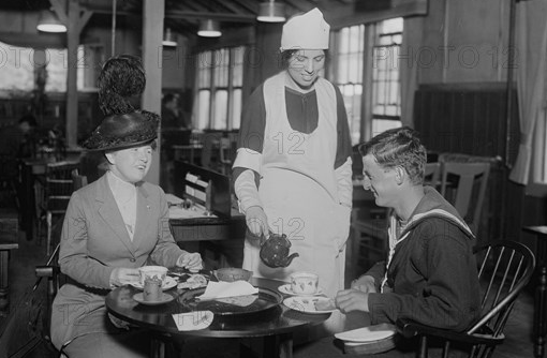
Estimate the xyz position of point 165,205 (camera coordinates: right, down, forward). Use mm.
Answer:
(-436, 106, 3240)

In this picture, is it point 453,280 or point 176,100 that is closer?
point 453,280

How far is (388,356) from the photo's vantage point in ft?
8.69

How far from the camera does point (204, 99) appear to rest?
17414 millimetres

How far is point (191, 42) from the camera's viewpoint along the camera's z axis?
59.0 ft

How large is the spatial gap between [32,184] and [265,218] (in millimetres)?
5255

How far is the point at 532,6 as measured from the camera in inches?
291

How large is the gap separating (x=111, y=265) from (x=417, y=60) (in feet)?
22.9

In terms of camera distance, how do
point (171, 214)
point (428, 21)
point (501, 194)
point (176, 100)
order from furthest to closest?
point (176, 100) > point (428, 21) > point (501, 194) > point (171, 214)

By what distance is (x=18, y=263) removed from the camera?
270 inches

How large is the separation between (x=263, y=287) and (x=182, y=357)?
1.72 meters

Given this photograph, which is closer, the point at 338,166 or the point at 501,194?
the point at 338,166

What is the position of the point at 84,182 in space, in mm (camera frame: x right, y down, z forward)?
(-1165, 23, 4919)

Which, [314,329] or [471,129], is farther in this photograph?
[471,129]

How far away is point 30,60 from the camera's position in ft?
54.5

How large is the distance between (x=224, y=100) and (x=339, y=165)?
12909mm

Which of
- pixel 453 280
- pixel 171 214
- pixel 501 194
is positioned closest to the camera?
pixel 453 280

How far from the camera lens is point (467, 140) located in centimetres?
841

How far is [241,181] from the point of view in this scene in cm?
327

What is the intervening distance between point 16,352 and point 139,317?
1.00 meters

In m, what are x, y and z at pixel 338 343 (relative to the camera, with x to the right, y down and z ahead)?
(0.22, 0.56, 2.76)

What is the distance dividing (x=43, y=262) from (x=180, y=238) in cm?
279

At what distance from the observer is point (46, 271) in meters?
3.20
